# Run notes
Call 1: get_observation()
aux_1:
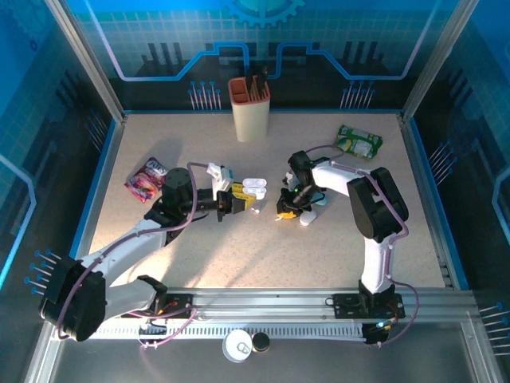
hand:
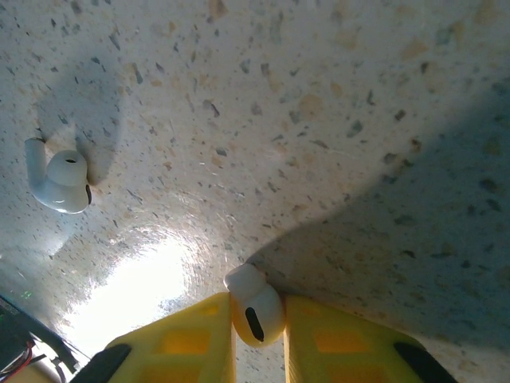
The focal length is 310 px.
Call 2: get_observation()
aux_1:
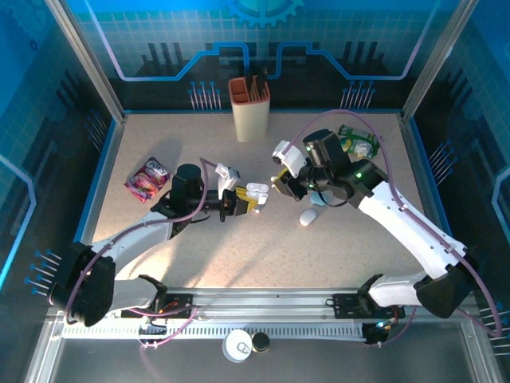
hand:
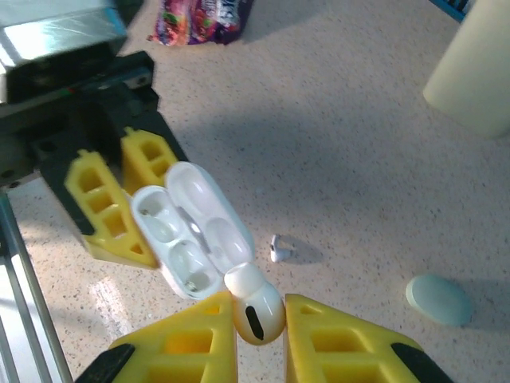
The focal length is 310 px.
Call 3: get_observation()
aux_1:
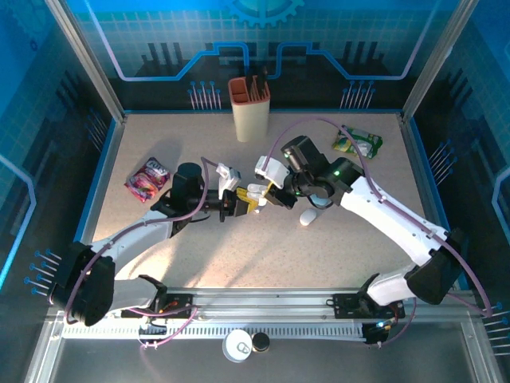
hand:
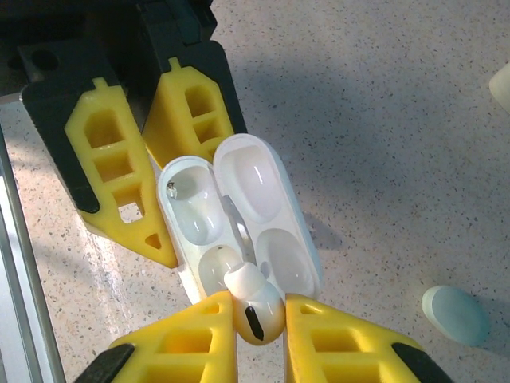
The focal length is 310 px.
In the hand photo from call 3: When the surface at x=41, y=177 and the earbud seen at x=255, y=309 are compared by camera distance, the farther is the surface at x=41, y=177.
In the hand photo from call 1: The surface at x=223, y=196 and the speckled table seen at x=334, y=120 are 3.7 cm apart.
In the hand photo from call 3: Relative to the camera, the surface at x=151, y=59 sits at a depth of 10.1 cm.
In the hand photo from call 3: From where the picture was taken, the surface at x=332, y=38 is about 39.1 cm away.
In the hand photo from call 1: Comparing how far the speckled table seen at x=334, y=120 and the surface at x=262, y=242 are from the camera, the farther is the surface at x=262, y=242.
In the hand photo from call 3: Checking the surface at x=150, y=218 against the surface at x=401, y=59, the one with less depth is the surface at x=150, y=218.
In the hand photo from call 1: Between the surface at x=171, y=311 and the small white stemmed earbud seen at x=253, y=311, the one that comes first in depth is the small white stemmed earbud seen at x=253, y=311.
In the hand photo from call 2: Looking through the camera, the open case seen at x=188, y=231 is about 15.1 cm away.
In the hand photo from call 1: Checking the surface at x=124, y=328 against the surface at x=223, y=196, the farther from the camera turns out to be the surface at x=124, y=328.
